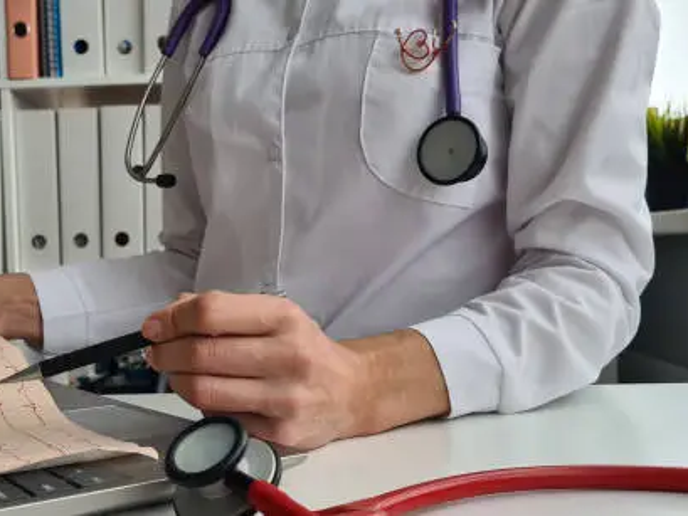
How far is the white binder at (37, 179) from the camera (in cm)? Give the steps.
Opposite edges: (33, 109), (37, 270)
Real span ≈ 29.6 cm
Apparent span = √((37 - 33)² + (270 - 109)²) = 161 px
Focal length ≈ 860 px
Depth = focal length · real span / apparent span = 860 · 29.6 / 161 = 158.1 cm
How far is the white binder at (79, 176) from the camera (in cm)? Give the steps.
Opposite edges: (79, 107), (82, 260)
Real span ≈ 27.8 cm
Apparent span = √((82 - 79)² + (260 - 107)²) = 153 px
Depth = focal length · real span / apparent span = 860 · 27.8 / 153 = 156.3 cm
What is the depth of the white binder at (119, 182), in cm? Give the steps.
Opposite edges: (119, 105), (122, 257)
Real span ≈ 27.3 cm
Apparent span = √((122 - 119)² + (257 - 105)²) = 152 px
Depth = focal length · real span / apparent span = 860 · 27.3 / 152 = 154.5 cm
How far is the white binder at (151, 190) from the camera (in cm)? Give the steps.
Opposite edges: (151, 104), (154, 250)
Real span ≈ 26.4 cm
Apparent span = √((154 - 151)² + (250 - 104)²) = 146 px
Depth = focal length · real span / apparent span = 860 · 26.4 / 146 = 155.5 cm
